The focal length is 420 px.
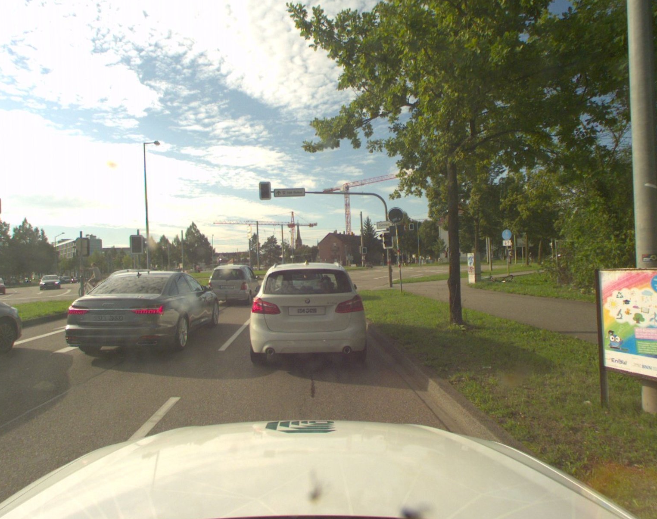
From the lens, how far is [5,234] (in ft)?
216

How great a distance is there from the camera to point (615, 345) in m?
3.77

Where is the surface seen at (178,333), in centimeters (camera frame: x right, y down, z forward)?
(-267, 128, 713)

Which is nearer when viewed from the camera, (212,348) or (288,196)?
(212,348)

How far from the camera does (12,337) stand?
7.35 m

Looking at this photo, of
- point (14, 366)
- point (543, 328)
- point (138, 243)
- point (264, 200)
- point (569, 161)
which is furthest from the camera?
point (264, 200)

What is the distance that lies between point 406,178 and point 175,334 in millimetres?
6193

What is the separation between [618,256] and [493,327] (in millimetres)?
4942

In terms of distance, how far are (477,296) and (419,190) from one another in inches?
229

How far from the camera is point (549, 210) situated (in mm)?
11580

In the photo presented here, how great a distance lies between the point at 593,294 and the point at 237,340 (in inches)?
252

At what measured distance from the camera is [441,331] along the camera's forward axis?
773 centimetres

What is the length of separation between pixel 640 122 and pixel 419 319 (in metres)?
6.29

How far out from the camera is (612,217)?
11131mm

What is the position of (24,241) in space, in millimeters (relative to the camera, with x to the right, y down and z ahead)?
(-55671, -3258, 71888)

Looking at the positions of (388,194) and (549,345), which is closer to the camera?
(549,345)

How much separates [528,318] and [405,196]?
150 inches

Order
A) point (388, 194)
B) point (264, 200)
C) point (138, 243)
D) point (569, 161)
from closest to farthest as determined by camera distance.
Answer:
point (569, 161) < point (388, 194) < point (138, 243) < point (264, 200)

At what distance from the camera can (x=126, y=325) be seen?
646 centimetres

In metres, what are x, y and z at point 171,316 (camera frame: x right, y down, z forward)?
(-2.69, 0.96, 6.90)

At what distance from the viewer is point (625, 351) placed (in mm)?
3749

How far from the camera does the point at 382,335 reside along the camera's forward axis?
8.05m

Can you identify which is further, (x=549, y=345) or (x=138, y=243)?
(x=138, y=243)
